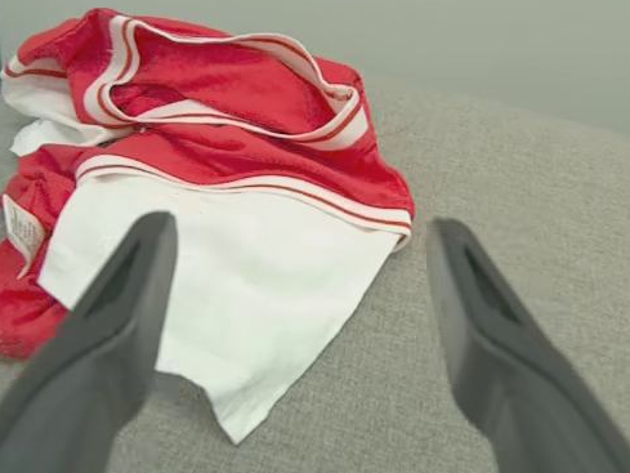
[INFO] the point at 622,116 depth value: 72.4 centimetres
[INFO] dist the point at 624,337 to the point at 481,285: 21.5 centimetres
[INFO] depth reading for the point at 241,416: 21.2 centimetres
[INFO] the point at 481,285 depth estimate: 9.5 centimetres
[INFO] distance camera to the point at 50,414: 7.1 centimetres
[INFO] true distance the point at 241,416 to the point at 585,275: 18.4 centimetres
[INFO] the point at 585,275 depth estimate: 30.5 centimetres
